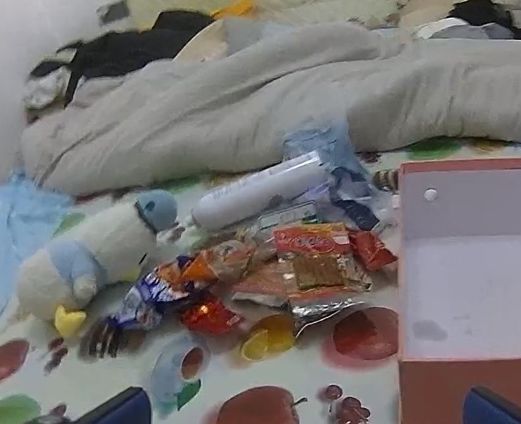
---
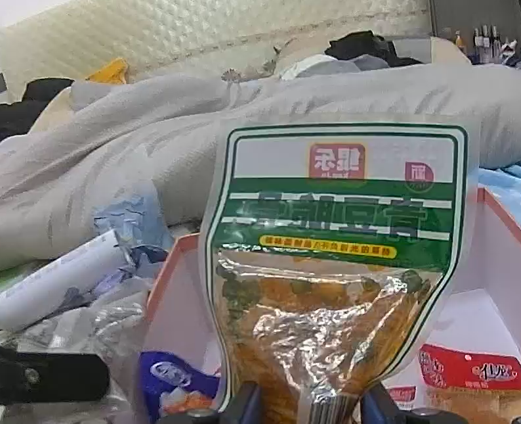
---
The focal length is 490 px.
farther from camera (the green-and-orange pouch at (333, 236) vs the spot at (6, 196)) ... The spot at (6, 196)
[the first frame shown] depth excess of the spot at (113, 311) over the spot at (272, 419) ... 0.22 metres
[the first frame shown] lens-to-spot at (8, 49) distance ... 1.92 metres
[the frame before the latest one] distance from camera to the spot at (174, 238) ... 0.80 metres
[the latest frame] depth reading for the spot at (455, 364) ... 0.36 metres
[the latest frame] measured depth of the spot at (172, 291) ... 0.43 metres
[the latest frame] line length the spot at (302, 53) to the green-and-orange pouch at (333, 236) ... 1.66 metres
